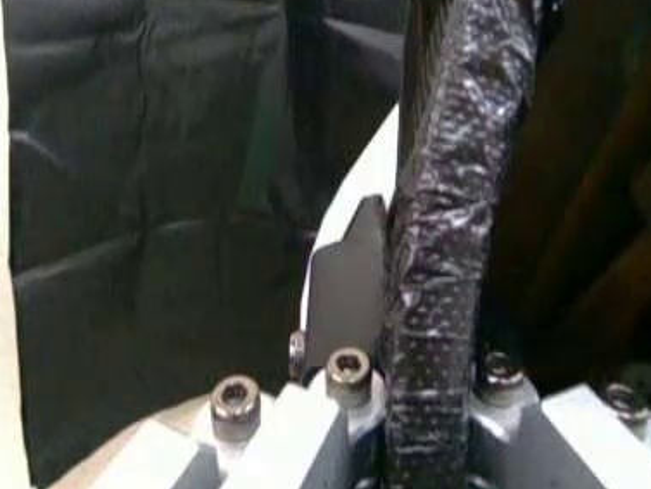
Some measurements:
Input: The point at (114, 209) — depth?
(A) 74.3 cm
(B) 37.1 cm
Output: B
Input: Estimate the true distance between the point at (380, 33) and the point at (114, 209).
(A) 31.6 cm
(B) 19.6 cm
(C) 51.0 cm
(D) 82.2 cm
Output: B
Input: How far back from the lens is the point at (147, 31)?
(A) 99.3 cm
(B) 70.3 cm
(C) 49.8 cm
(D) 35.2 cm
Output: D
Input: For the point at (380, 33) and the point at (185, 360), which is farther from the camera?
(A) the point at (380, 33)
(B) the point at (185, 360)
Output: B
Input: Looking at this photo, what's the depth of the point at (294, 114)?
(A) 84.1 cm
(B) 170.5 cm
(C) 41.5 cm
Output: C
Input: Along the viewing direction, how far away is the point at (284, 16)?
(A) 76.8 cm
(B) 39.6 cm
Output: B
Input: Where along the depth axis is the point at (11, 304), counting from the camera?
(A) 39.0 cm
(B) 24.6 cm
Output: A
